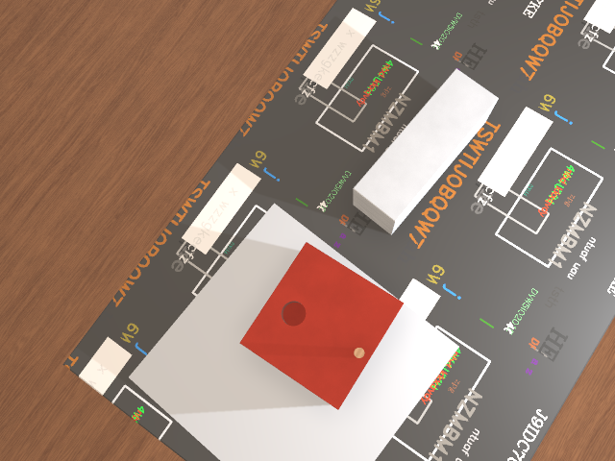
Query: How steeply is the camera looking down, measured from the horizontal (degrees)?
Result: Roughly 76 deg
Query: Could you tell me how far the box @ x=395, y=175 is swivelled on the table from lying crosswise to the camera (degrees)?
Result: Roughly 49 deg
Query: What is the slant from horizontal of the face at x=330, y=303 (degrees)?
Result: Roughly 0 deg
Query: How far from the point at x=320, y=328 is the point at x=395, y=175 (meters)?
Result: Roughly 0.193 metres
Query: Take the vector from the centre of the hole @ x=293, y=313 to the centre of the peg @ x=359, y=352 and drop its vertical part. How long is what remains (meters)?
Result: Roughly 0.082 metres
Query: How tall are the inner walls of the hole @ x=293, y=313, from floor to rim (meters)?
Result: Roughly 0.015 metres
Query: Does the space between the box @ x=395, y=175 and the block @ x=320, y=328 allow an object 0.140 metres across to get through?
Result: No
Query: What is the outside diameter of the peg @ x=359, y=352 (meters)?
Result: Roughly 0.010 metres
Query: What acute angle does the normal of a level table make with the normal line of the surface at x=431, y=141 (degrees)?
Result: Roughly 0 deg
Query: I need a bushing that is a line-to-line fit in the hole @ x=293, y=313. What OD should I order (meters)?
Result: Roughly 0.027 metres
